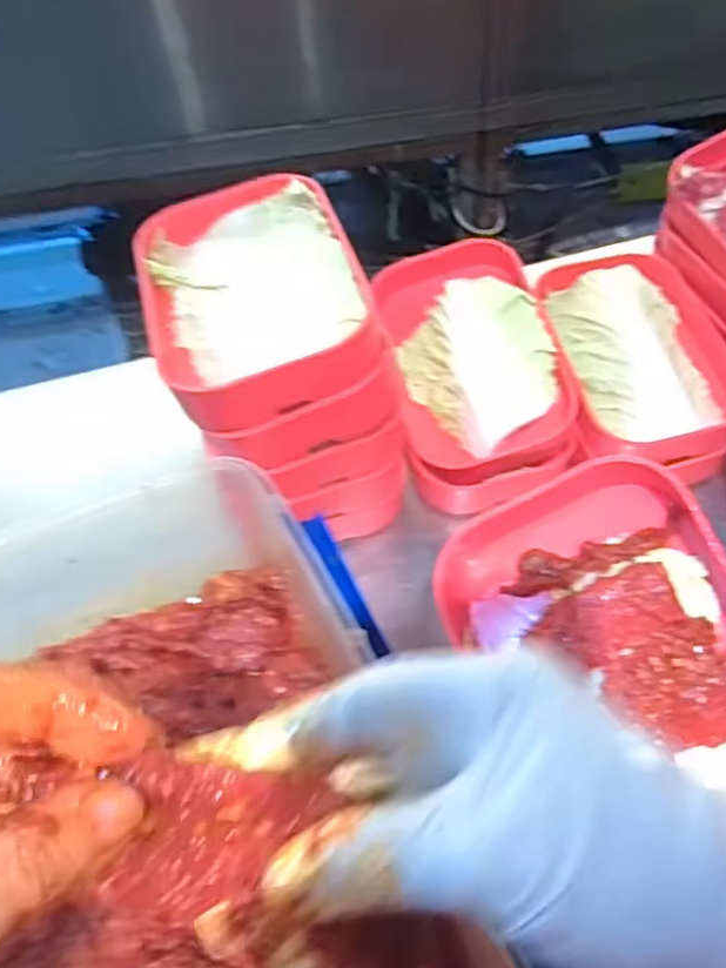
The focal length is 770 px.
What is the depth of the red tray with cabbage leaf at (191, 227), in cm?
46.4
